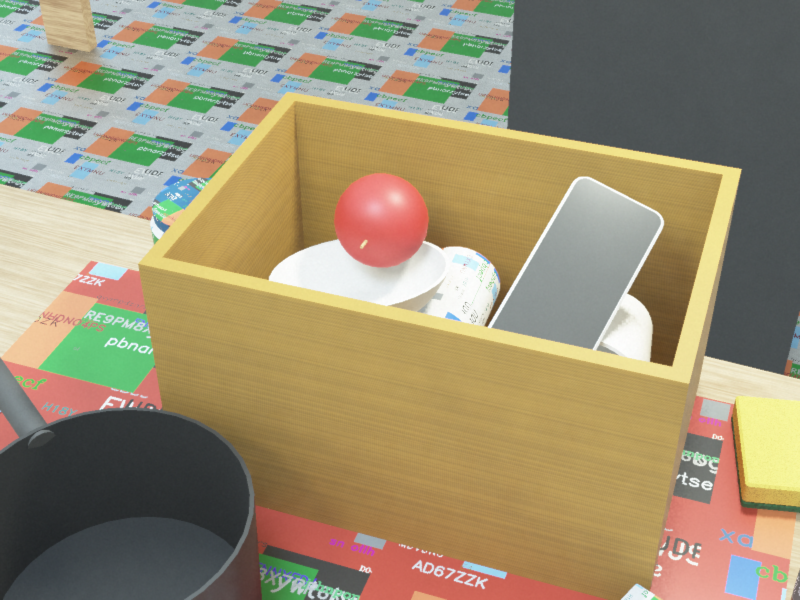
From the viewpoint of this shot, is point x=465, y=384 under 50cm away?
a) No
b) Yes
a)
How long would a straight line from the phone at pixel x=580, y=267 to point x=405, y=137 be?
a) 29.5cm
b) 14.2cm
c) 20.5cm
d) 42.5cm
c)
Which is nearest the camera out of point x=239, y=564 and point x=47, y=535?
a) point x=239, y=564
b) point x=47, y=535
a)
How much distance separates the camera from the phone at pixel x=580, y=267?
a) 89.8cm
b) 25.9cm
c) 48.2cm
a)
